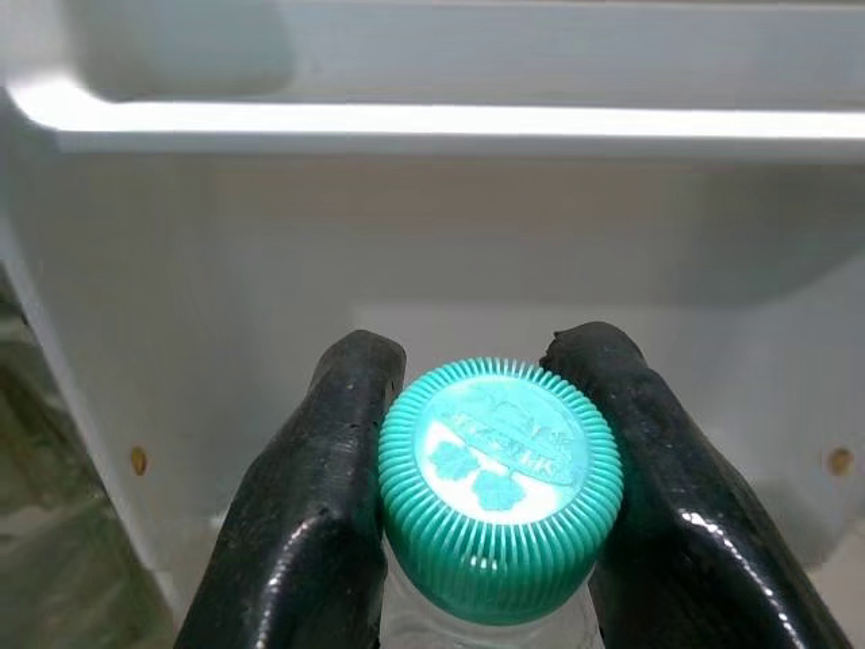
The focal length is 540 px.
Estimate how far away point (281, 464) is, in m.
0.062
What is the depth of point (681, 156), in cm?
18.4
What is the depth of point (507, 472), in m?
0.065
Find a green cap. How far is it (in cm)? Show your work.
Position in the image: (500, 467)
Edges: (489, 359), (515, 622)
Span in pixels = √((515 − 489)² + (622 − 359)²) = 264 px
True span ≈ 3.3 cm
Depth = focal length × true span ÷ span in pixels = 540 × 3.3 ÷ 264 = 6.8 cm
